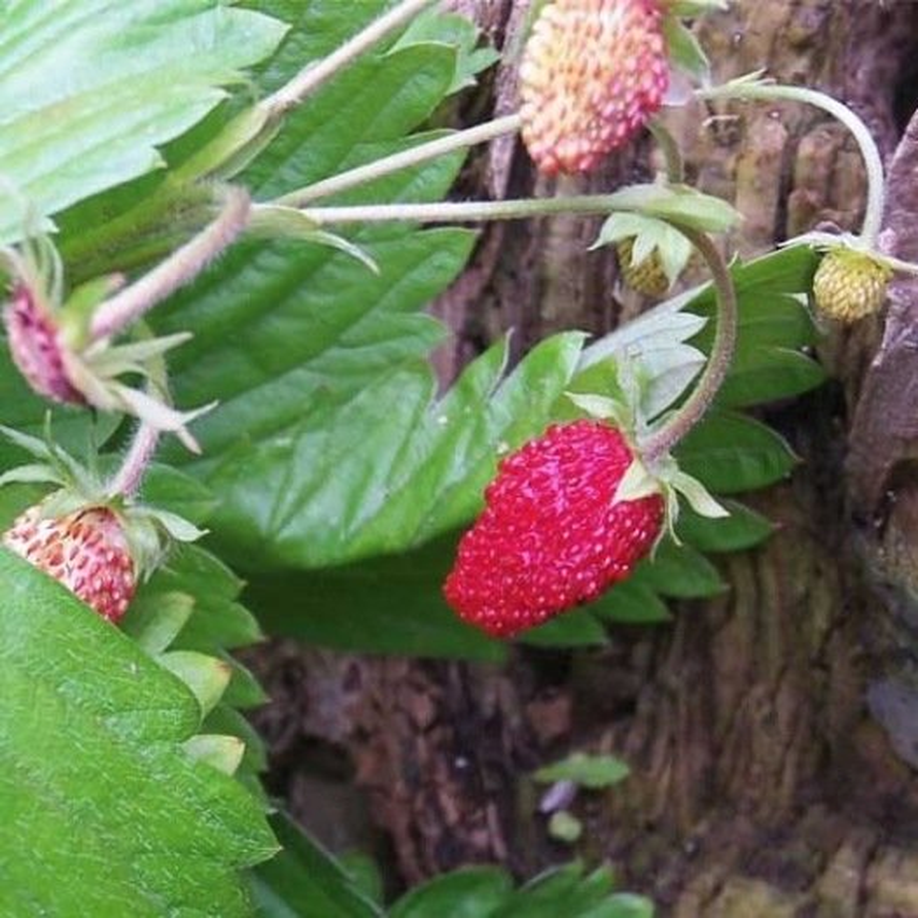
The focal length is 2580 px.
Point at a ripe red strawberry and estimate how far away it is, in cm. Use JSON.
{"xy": [552, 531], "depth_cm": 16.1}
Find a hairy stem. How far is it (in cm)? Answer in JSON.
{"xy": [461, 212], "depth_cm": 15.3}
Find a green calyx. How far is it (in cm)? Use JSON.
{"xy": [639, 466], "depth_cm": 15.9}
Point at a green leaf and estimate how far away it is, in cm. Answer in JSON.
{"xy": [384, 463], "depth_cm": 18.5}
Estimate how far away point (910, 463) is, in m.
0.18
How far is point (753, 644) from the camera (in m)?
0.20
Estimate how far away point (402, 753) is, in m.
0.22
